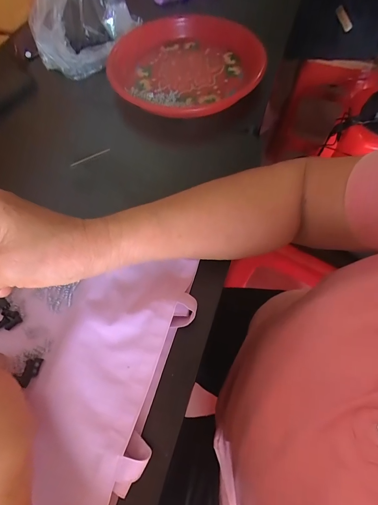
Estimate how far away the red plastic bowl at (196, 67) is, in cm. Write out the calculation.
Opposite edges: (106, 65), (267, 64)
Physical span ≈ 24.8 cm
Apparent span = √((267 − 106)² + (65 − 64)²) = 161 px
Focal length ≈ 300 px
Depth = focal length × physical span ÷ apparent span = 300 × 24.8 ÷ 161 = 46.2 cm
